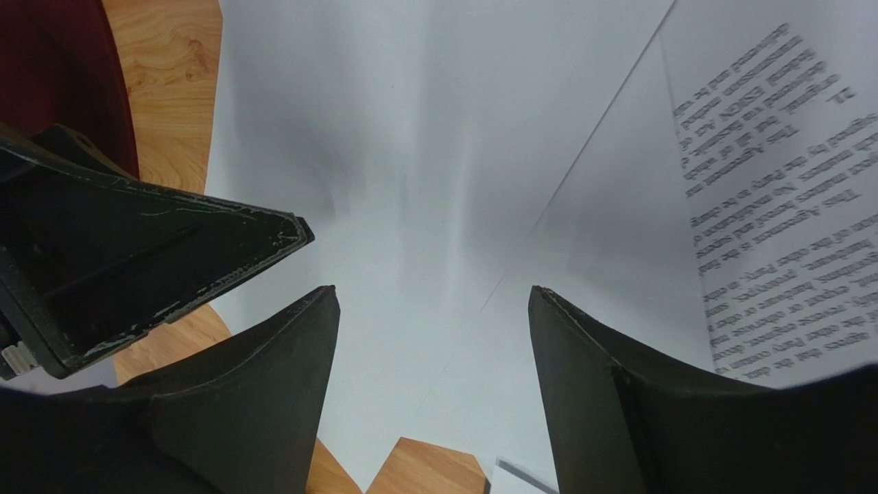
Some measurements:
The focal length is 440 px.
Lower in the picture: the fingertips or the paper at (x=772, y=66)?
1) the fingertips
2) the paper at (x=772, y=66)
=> 1)
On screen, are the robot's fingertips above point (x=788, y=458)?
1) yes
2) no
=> 1)
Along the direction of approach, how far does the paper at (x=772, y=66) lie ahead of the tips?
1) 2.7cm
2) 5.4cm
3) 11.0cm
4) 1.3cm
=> 1)
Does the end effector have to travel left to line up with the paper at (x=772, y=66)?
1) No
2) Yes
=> 1)
